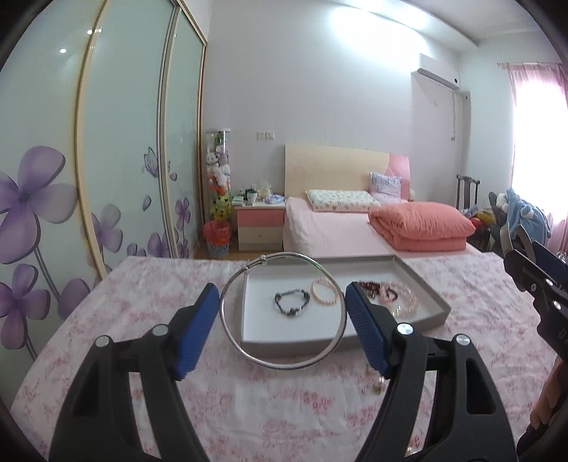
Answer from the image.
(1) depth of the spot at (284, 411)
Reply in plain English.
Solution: The spot at (284, 411) sits 168 mm from the camera.
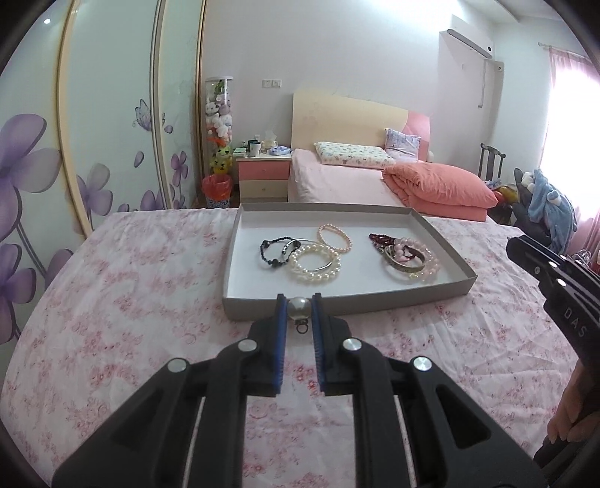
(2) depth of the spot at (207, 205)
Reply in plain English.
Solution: The spot at (207, 205) sits 1860 mm from the camera.
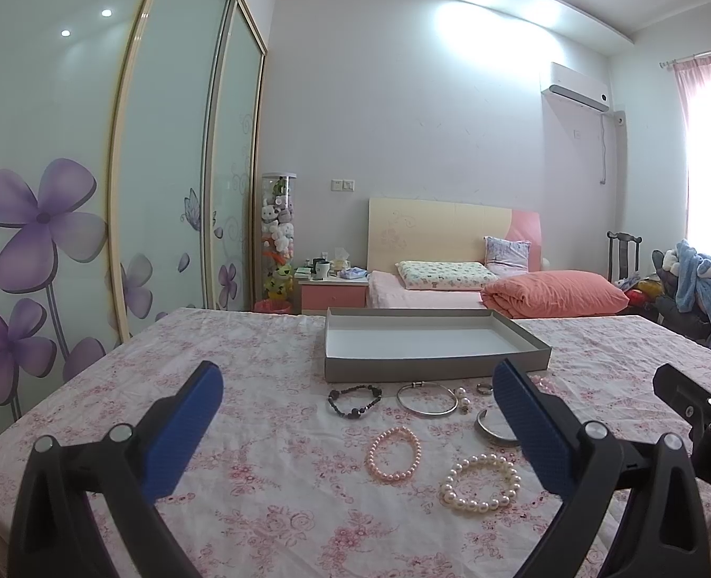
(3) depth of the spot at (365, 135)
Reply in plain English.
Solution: The spot at (365, 135) sits 2237 mm from the camera.
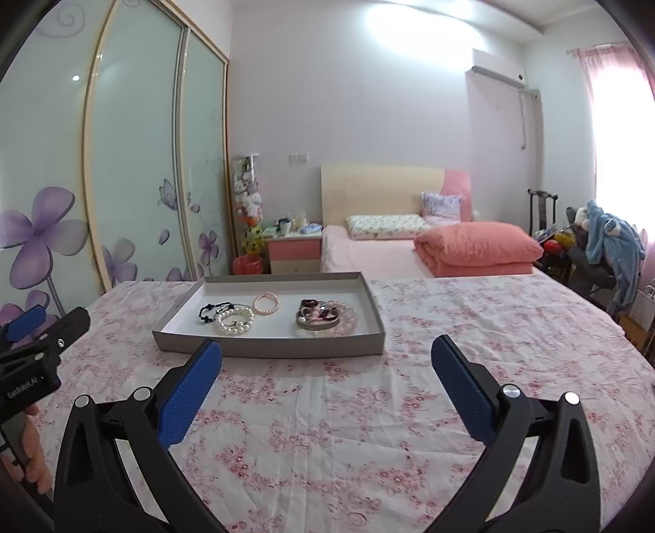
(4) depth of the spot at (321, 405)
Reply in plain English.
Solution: The spot at (321, 405) sits 230 mm from the camera.
